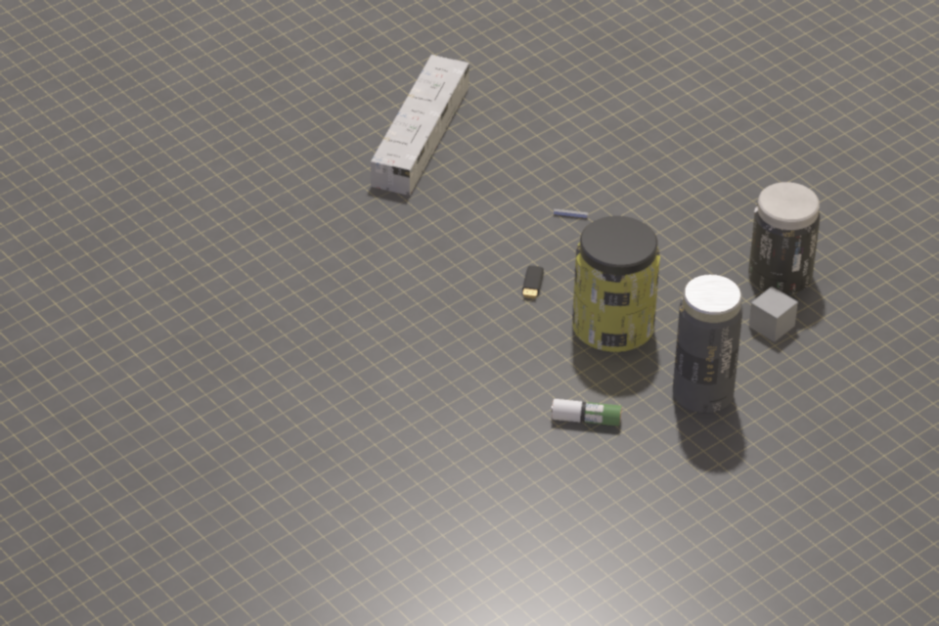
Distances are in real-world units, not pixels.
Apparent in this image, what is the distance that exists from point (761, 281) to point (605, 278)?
8.60 inches

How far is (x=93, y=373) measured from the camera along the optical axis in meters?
3.108

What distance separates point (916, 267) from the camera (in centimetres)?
325.1

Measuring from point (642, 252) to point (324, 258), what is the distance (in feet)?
1.235

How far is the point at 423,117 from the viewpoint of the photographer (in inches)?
132.58

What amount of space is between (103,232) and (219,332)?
0.209 meters

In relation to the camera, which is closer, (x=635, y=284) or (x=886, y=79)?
(x=635, y=284)

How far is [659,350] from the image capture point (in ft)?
10.326

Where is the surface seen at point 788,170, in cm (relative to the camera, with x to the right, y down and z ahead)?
(36.0, -16.0, 336.9)

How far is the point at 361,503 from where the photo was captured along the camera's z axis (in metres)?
2.977

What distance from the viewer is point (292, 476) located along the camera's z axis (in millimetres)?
3003

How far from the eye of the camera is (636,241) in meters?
3.088

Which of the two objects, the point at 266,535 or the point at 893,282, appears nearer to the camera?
the point at 266,535

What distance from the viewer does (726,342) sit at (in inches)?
118.50

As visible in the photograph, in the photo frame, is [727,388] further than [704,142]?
No

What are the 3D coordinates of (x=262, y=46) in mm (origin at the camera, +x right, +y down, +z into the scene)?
(-244, -314, 3521)

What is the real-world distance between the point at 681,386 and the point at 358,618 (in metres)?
0.437
